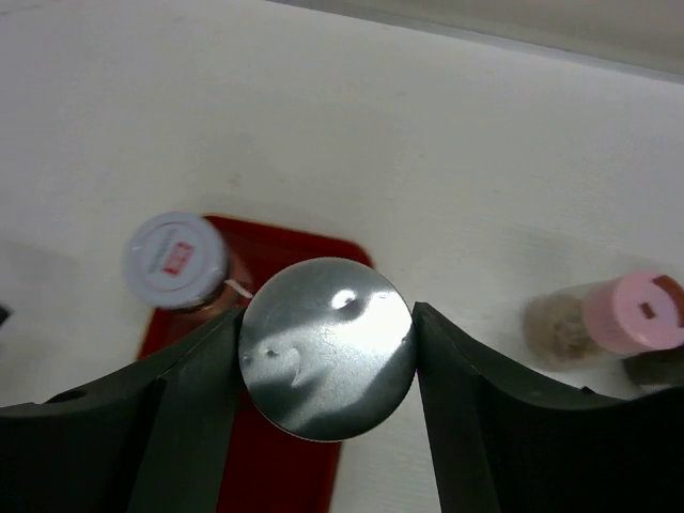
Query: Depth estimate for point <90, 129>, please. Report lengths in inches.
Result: ~15.8 in.
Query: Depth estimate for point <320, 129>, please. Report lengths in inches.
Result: ~15.7 in.
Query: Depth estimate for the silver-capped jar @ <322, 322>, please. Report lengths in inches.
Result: ~5.2 in.
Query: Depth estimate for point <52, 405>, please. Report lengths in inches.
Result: ~2.6 in.
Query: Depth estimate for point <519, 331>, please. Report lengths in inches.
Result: ~13.4 in.
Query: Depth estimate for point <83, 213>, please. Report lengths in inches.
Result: ~14.8 in.
